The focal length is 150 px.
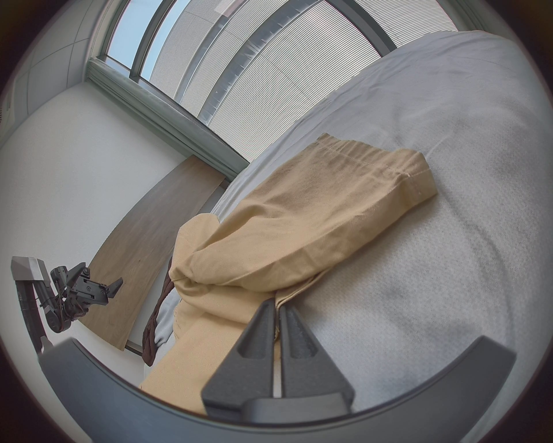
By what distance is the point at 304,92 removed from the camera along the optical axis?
0.794 m

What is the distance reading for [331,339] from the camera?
0.061 metres

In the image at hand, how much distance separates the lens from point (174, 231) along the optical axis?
34.32 inches

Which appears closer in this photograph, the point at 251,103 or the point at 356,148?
the point at 356,148

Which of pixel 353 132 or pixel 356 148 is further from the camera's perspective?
pixel 353 132

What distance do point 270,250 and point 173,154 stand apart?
1514mm

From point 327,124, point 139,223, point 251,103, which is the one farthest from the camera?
point 251,103

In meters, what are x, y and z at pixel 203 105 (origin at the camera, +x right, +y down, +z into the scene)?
(-0.607, -0.974, 0.968)

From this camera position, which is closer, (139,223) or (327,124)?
(327,124)

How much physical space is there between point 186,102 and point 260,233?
1556mm

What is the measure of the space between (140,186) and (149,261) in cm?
56.4

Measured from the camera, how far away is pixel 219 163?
1.213 meters

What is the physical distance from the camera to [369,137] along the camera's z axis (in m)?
0.132

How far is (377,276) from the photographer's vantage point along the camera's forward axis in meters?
0.063

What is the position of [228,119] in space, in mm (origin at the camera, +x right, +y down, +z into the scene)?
(-379, -825, 1026)

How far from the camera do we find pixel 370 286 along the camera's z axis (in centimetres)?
6.3

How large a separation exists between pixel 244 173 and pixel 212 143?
472 millimetres

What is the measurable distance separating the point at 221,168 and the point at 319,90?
98.9 cm

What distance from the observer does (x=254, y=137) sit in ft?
3.616

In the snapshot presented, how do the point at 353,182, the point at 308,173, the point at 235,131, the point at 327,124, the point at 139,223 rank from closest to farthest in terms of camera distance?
1. the point at 353,182
2. the point at 308,173
3. the point at 327,124
4. the point at 139,223
5. the point at 235,131

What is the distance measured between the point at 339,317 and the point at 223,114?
4.528ft

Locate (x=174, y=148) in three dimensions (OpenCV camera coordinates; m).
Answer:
(-0.945, -0.683, 1.130)

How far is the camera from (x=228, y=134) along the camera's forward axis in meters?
1.123
